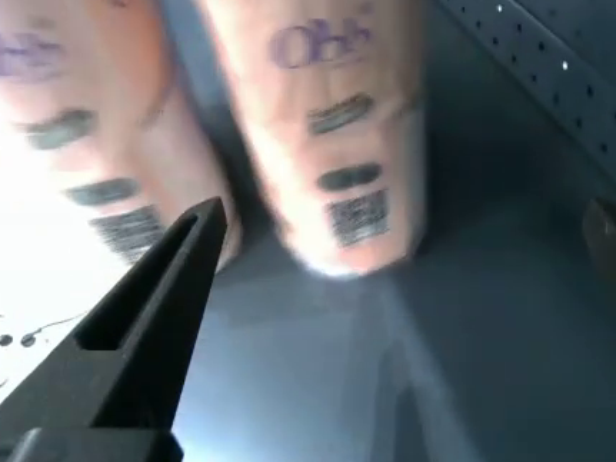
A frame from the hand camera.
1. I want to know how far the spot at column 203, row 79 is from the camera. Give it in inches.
14.8 in
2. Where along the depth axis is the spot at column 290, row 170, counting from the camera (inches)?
7.3 in
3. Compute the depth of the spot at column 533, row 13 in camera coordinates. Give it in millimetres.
287 mm
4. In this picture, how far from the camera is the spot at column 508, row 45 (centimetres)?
31.6 cm
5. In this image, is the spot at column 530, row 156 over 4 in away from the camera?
yes
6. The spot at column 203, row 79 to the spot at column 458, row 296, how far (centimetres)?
26.1 cm
